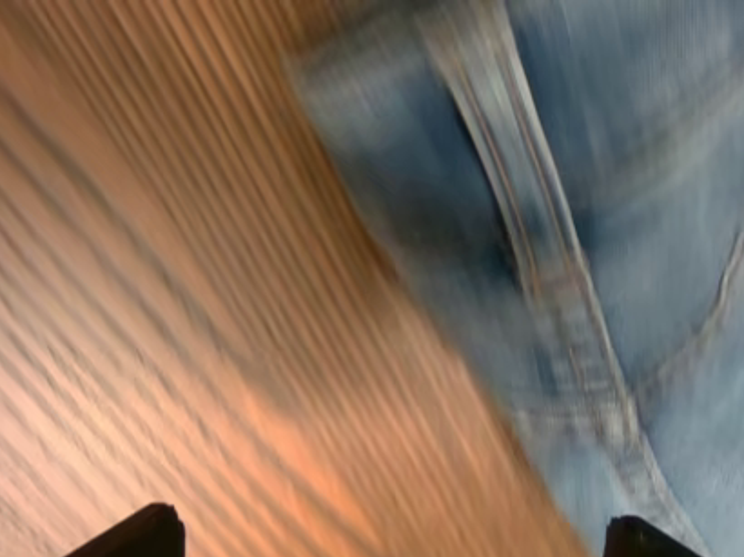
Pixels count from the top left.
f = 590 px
Quick check: is the denim seen at x=659, y=178 left or right of the hand in the frame?
right
Down or up — which way should the gripper shift in the frame to retreat from the denim seen at x=659, y=178?
down
